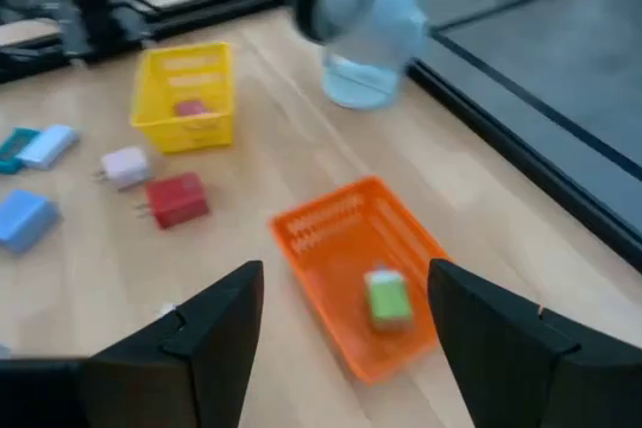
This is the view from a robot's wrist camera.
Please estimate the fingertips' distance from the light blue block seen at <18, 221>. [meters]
0.402 meters
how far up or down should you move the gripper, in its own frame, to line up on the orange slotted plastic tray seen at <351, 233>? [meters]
down 0.100 meters
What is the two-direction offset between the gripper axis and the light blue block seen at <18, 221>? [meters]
left 0.301 meters; down 0.085 meters
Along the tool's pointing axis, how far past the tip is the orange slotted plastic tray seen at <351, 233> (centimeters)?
25.7 centimeters
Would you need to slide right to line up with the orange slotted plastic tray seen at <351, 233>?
yes
